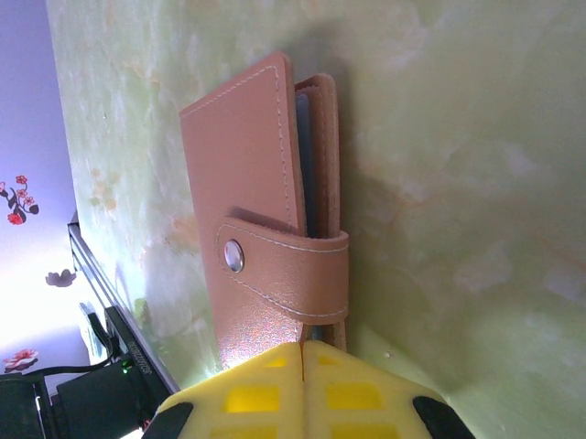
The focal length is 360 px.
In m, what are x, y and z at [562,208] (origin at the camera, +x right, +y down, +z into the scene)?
(0.048, -0.002, 0.064)

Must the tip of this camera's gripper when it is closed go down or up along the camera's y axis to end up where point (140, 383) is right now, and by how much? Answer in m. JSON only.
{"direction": "down", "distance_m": 0.102}

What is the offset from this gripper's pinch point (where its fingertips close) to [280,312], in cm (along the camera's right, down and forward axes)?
(-0.6, -1.1, 0.6)

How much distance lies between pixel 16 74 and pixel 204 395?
533mm

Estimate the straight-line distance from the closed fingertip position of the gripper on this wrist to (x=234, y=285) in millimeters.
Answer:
39

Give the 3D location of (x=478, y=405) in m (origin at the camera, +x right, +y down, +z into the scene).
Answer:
(0.043, 0.044, 0.083)

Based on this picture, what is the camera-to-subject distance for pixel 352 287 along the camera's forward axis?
10.8 centimetres

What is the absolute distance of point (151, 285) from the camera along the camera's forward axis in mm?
265

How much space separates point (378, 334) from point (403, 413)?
44 mm

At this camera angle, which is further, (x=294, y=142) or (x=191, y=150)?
(x=191, y=150)

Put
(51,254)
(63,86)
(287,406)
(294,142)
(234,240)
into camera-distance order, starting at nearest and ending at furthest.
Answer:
(287,406)
(294,142)
(234,240)
(63,86)
(51,254)

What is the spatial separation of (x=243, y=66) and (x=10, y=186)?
49.4 centimetres

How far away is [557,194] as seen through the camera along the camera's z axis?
0.064 m

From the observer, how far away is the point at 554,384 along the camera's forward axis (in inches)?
2.74

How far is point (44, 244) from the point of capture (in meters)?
0.521

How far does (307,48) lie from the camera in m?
0.104

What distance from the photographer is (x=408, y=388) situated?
6.7cm

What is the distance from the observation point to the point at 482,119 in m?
0.071

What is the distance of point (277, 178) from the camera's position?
94 millimetres

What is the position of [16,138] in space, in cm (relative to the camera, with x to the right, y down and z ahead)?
(-35.8, -10.5, 45.4)

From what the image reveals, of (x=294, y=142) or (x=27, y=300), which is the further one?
(x=27, y=300)

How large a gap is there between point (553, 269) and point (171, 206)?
7.28 inches

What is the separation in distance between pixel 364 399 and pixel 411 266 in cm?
3.5

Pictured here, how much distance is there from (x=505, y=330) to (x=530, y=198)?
2.9cm

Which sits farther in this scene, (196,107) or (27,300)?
(27,300)

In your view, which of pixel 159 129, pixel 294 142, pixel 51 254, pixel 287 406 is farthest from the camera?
pixel 51 254

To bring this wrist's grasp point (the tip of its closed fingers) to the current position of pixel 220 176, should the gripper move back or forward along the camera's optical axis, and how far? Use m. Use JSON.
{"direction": "forward", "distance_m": 0.027}
